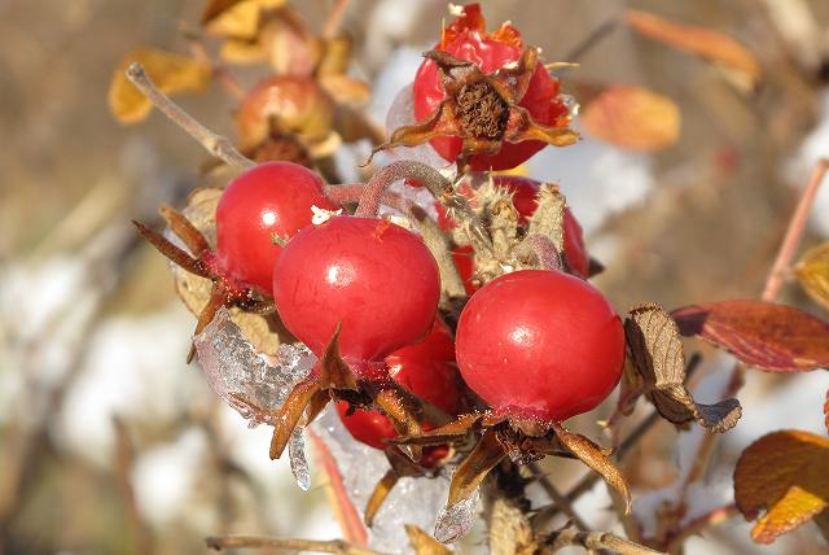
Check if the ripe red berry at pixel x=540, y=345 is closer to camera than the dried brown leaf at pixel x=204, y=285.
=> Yep.
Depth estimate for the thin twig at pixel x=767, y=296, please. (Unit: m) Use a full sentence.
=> The depth of the thin twig at pixel x=767, y=296 is 0.272 m.
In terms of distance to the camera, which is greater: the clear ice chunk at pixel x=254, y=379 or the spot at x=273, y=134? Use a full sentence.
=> From the camera's viewpoint, the farther of the clear ice chunk at pixel x=254, y=379 and the spot at x=273, y=134 is the spot at x=273, y=134.
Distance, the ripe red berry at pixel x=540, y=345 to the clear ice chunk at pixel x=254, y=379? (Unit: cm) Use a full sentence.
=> The real-world distance between the ripe red berry at pixel x=540, y=345 and the clear ice chunk at pixel x=254, y=379 is approximately 4.8 cm.
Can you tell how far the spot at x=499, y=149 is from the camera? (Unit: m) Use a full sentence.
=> Looking through the camera, the spot at x=499, y=149 is about 0.212 m away.
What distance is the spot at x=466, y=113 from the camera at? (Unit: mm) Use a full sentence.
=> Seen from the camera, the spot at x=466, y=113 lies at a depth of 210 mm.
